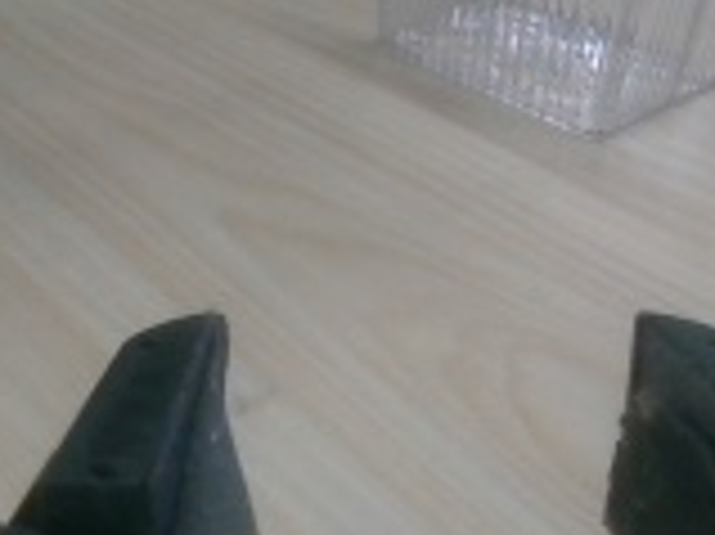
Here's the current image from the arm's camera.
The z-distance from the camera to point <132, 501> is 6.8 centimeters.
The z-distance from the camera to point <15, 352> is 21.1 centimeters.
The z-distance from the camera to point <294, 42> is 34.9 centimeters.
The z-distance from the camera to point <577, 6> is 28.4 centimeters.
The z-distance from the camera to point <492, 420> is 20.3 centimeters.
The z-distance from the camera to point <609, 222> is 26.7 centimeters.
